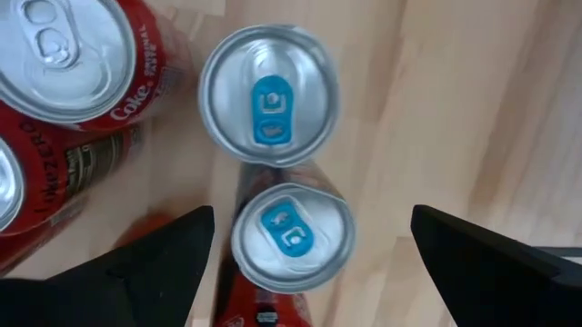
Query: To crop this photo so the red can located at x=57, y=159 stays in but the silver lid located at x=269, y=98 is cut off, which side should I trim from, left or right?
Result: right
Query: Rotating the image by a full turn, which half holds the red can located at x=57, y=159, left or right?
Result: left
Query: Viewing this photo on a small screen that starts at the top and scrolls down, which of the slim can located at x=294, y=230 or the silver lid comes into view first?
Result: the silver lid
